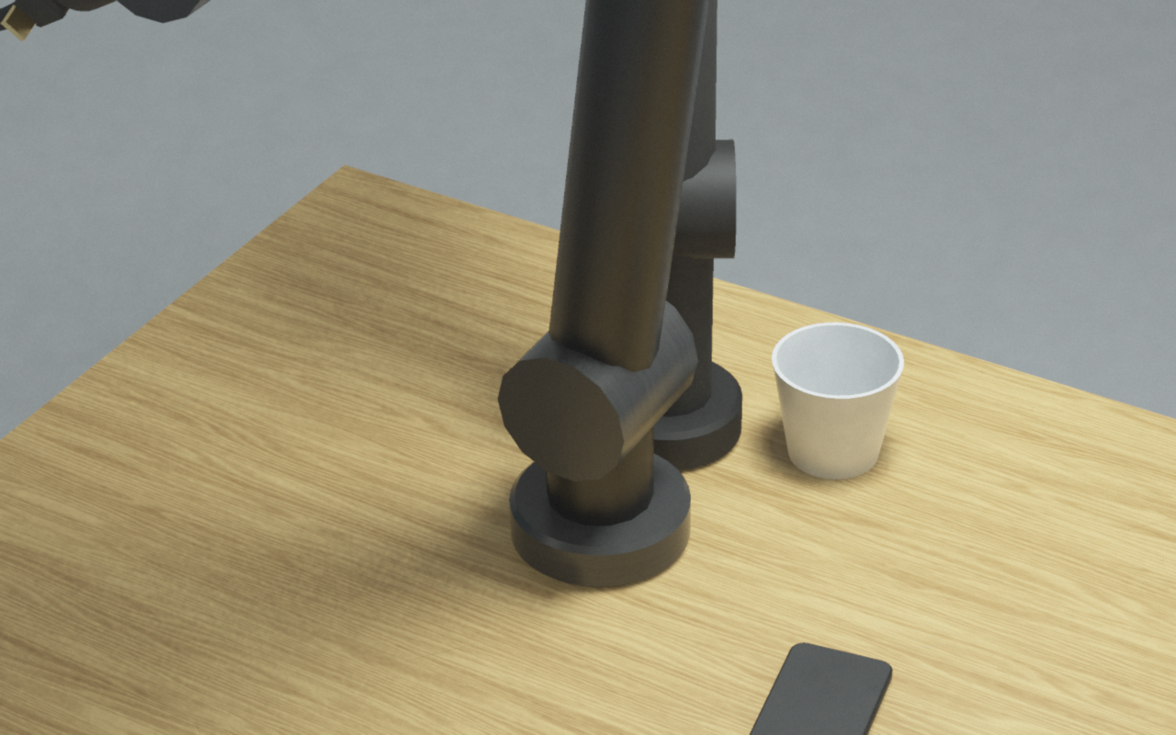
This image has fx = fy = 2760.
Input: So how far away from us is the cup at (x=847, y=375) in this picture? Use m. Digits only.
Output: 1.98
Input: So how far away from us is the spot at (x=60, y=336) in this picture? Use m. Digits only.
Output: 3.39
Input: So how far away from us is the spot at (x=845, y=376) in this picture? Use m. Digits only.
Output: 1.98
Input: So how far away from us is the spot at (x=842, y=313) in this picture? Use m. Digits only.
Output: 3.41
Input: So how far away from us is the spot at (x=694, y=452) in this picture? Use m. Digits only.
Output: 1.95
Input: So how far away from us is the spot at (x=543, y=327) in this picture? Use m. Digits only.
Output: 2.11
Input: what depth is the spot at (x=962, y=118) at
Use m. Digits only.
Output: 3.80
